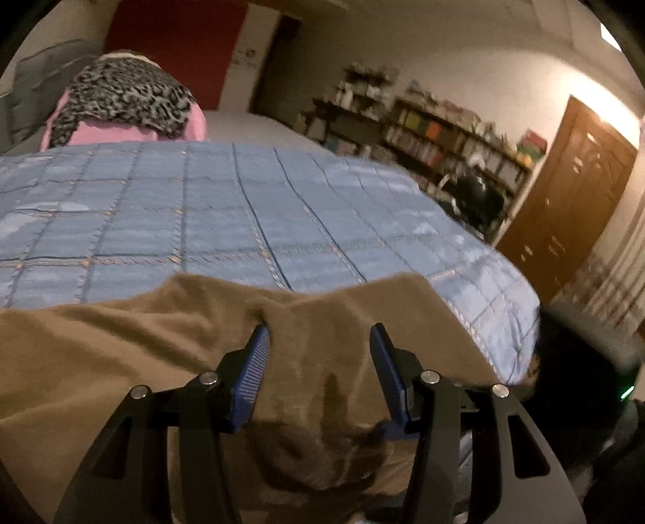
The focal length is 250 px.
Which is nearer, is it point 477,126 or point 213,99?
point 477,126

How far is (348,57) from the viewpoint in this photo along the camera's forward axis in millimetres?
2690

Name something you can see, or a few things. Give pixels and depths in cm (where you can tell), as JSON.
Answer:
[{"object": "blue quilted bedspread", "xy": [201, 217], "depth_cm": 37.4}, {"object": "wooden door", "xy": [564, 193]}]

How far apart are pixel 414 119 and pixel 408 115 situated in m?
0.098

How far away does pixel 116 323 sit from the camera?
150mm

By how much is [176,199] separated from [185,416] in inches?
17.13

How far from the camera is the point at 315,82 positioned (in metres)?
3.192

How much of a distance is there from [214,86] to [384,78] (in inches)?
87.65

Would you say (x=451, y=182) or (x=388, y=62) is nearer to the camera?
(x=451, y=182)

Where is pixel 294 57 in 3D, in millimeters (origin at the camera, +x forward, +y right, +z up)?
(3398, -478, 3893)

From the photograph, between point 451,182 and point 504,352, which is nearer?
point 504,352

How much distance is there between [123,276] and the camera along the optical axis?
227 mm

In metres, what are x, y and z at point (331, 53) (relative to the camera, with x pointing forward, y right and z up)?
(2.859, 0.188, 3.386)

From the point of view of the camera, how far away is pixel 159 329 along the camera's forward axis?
6.49 inches

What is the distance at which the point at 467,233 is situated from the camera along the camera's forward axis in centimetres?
77.7

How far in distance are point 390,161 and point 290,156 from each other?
2191 millimetres

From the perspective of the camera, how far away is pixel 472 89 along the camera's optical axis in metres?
1.640

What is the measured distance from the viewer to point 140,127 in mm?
650
